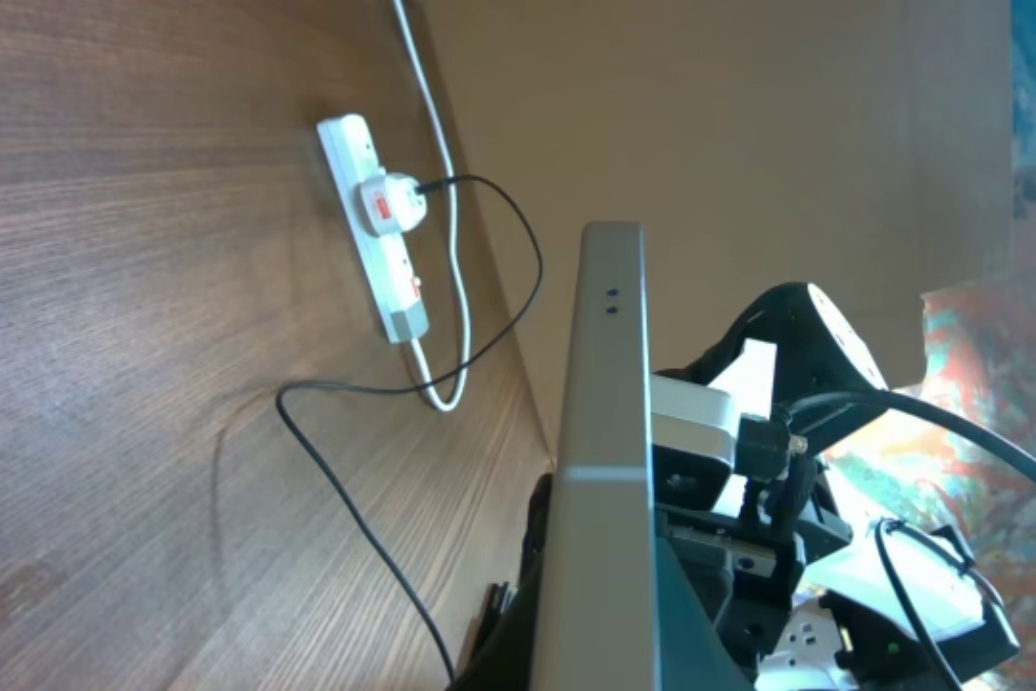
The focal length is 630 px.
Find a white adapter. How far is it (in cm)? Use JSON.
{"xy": [384, 204], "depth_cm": 51.8}
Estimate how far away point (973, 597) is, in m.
0.414
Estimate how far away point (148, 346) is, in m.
0.313
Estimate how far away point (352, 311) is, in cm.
51.6
